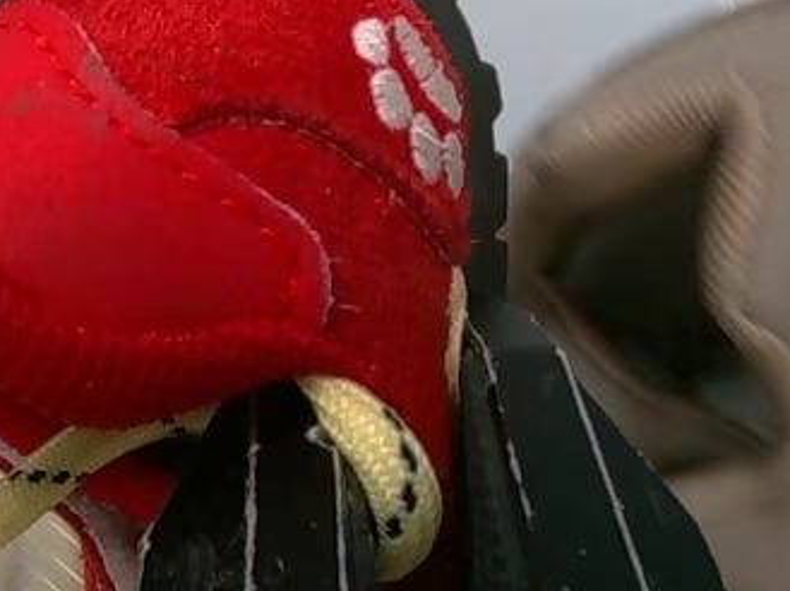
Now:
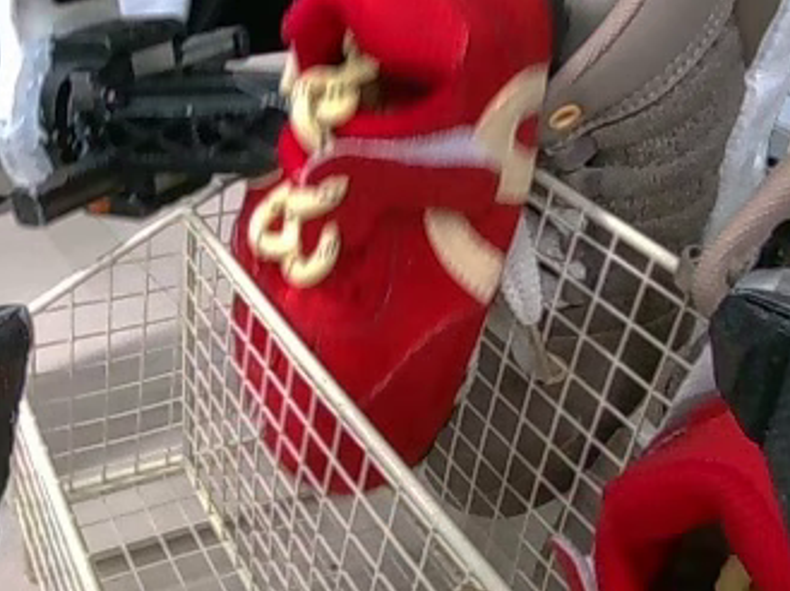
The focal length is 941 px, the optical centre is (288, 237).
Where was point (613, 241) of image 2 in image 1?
hidden
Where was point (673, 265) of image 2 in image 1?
hidden
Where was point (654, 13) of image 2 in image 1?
hidden
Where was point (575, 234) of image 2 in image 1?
hidden
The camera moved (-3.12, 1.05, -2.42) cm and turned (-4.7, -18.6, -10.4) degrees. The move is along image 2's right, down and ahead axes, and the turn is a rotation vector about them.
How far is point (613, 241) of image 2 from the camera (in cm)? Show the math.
Same point in image 1: hidden, so can't triangulate
Depth by eye ≈ 23.2 cm
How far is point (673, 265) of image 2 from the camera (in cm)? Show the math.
Same point in image 1: hidden, so can't triangulate
Depth by eye ≈ 21.7 cm
